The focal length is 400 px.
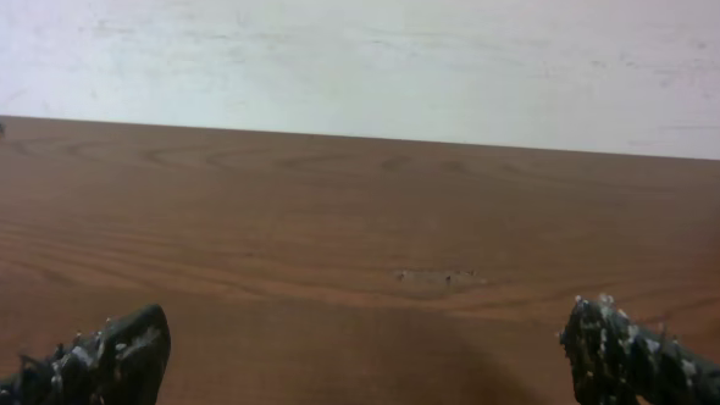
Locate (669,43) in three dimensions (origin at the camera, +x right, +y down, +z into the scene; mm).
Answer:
(409, -210, 518)

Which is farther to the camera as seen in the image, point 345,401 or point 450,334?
point 450,334

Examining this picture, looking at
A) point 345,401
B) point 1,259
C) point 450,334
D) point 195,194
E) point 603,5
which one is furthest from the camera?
point 603,5

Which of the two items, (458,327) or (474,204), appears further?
(474,204)

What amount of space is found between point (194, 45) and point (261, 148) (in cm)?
17.6

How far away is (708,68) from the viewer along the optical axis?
53.0cm

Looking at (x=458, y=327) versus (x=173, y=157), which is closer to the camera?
(x=458, y=327)

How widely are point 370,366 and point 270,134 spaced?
426 millimetres

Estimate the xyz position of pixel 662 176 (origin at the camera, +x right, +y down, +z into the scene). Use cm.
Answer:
(41.6, -3.6, 54.1)

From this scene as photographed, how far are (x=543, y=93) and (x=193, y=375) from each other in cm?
55.0

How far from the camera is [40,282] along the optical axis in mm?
333

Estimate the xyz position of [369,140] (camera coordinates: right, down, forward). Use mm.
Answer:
(14, -94, 603)

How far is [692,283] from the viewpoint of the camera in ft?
1.180

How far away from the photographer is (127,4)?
0.541 m

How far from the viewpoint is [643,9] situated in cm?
50.0

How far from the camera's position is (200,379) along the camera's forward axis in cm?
26.4

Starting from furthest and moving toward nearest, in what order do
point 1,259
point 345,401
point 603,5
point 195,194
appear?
point 603,5
point 195,194
point 1,259
point 345,401

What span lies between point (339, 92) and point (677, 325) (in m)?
0.470

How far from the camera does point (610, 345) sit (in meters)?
0.080

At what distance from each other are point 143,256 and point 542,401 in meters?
0.347

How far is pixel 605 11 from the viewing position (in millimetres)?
505

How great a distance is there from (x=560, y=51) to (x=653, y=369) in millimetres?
565

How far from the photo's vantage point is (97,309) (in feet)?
1.020
